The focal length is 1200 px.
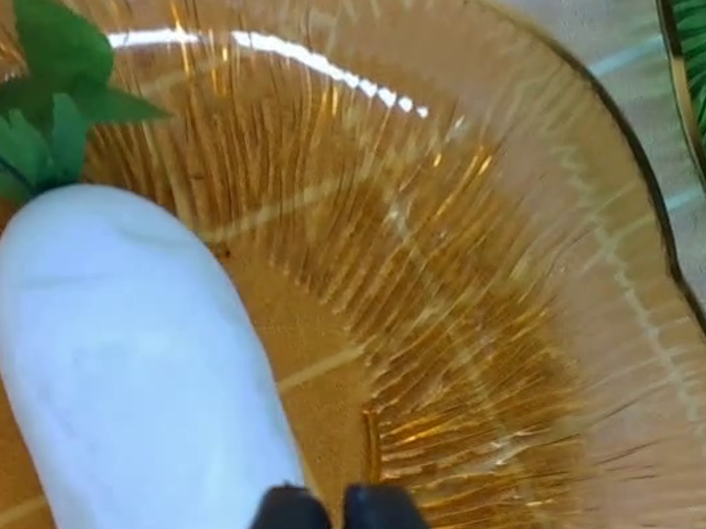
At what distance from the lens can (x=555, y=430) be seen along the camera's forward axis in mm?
290

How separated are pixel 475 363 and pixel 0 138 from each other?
4.89 inches

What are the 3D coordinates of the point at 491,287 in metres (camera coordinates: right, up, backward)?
(0.034, -0.006, -0.295)

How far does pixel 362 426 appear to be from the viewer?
0.29 metres

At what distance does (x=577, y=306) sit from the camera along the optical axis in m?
0.29

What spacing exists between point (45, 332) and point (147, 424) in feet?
0.09

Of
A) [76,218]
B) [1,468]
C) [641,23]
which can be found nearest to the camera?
[76,218]

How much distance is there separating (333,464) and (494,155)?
0.274ft

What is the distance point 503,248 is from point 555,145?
2.9 cm

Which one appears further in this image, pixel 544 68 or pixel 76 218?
pixel 544 68

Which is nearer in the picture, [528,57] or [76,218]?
[76,218]

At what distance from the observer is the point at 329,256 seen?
0.960 feet

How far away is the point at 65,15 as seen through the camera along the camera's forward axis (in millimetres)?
259

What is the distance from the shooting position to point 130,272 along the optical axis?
0.759 feet

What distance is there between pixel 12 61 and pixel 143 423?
0.287 feet

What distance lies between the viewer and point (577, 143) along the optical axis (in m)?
0.28

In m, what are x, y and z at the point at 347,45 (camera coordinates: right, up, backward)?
(-0.001, 0.051, -0.280)

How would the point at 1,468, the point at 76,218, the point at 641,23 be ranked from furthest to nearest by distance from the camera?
the point at 641,23 → the point at 1,468 → the point at 76,218

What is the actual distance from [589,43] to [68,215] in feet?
0.50

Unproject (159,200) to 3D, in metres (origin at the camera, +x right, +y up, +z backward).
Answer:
(-0.046, 0.015, -0.284)

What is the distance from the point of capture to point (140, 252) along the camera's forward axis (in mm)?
235

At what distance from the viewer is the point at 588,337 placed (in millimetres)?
287

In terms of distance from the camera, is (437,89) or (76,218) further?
(437,89)
